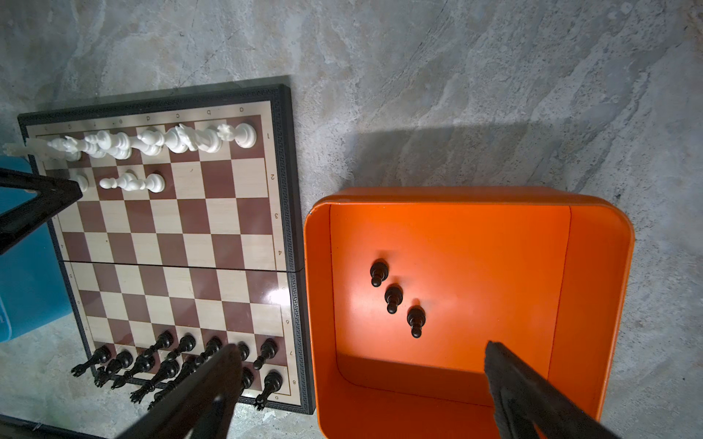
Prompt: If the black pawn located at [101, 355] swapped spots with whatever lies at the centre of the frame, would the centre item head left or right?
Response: left

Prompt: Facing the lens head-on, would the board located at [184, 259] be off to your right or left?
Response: right

